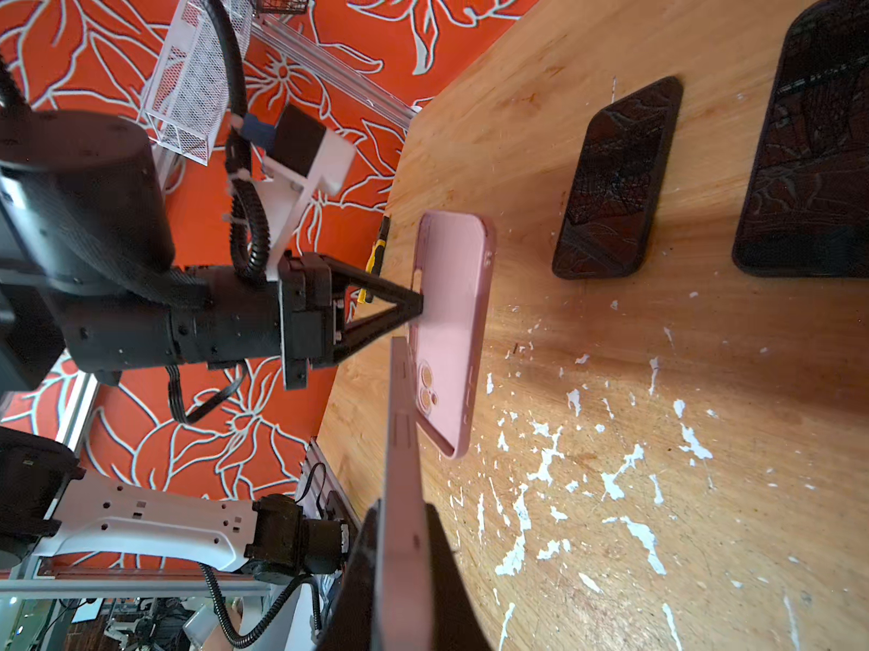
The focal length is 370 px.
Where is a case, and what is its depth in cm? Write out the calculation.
Location: (451, 316)
Edge pixels: (436, 445), (458, 213)
Size in the image = √((458 - 436)² + (445 - 213)²) = 233 px
Real size ≈ 15.0 cm
Distance from the camera = focal length × real size / size in the image = 370 × 15.0 / 233 = 23.8 cm
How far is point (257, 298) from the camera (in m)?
0.215
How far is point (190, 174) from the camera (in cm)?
69.9
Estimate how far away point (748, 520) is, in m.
0.178
